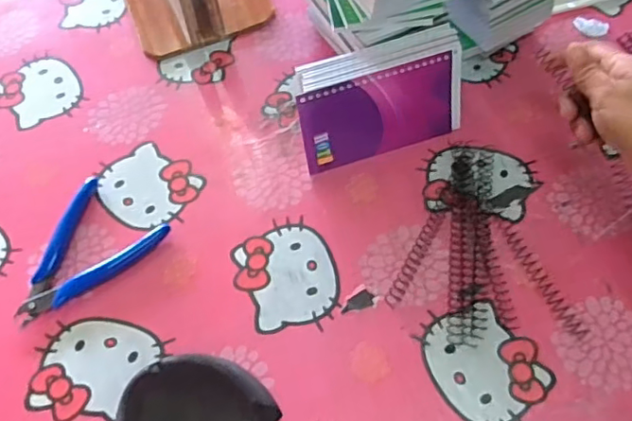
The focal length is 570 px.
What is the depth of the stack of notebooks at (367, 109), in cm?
46.4
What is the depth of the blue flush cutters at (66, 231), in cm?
43.3
